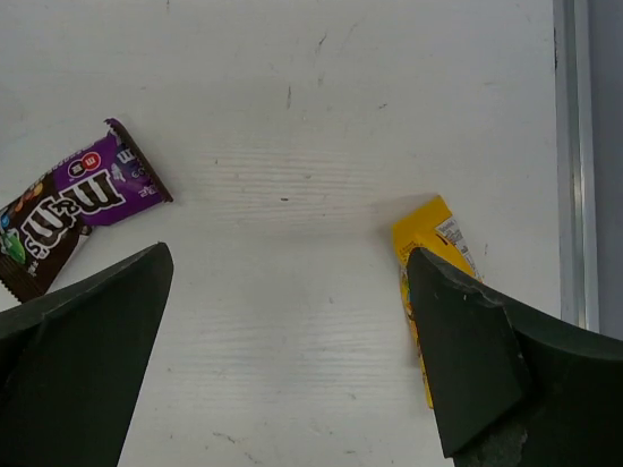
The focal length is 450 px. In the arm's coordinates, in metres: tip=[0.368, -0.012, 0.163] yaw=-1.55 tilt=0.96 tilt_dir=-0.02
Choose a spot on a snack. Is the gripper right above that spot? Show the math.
Snack: pixel (104, 184)
Where the gripper would land: (287, 249)
Gap right in the image ~ -0.109 m
Gap up in the image ~ 0.038 m
Image right, in the arm's axes = (cos(yaw), sin(yaw)) = (cos(-1.55), sin(-1.55)) = (0.021, -1.000)
Image up, in the arm's axes = (-sin(yaw), cos(yaw)) = (1.000, 0.021)
Move = gap right * image right + gap up * image up = -0.109 * (0.021, -1.000) + 0.038 * (1.000, 0.021) = (0.036, 0.110) m
Goal = tip + move = (0.368, -0.012) + (0.036, 0.110) = (0.404, 0.098) m
Distance to move = sqrt(0.036**2 + 0.110**2) = 0.116 m
Lined up (within 0.02 m)? 0.116 >= 0.02, so no
